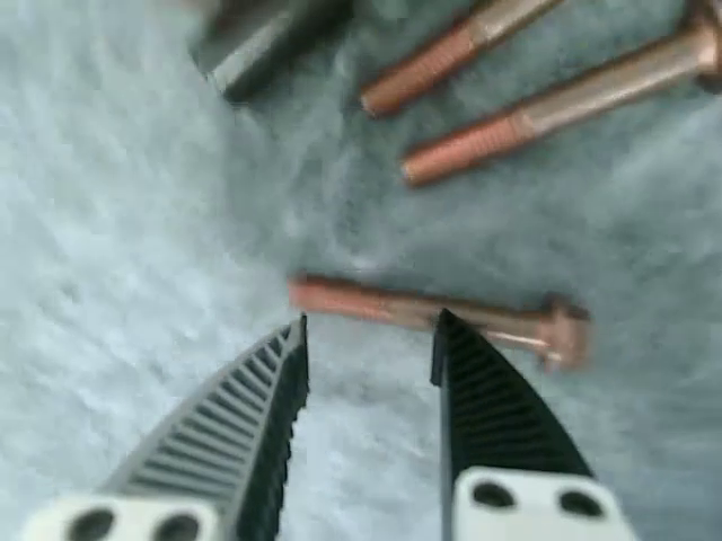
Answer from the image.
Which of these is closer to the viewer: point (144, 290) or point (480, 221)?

Point (480, 221), I think.

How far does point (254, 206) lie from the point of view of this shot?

Looks like 14.2 cm.

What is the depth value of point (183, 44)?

Roughly 13.3 cm from the viewpoint.

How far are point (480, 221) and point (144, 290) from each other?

Estimated: 10.2 cm.

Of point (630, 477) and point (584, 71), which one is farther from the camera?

It would be point (630, 477).

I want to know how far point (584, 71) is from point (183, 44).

Around 10.0 cm.

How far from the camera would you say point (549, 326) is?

Depth: 13.1 cm.

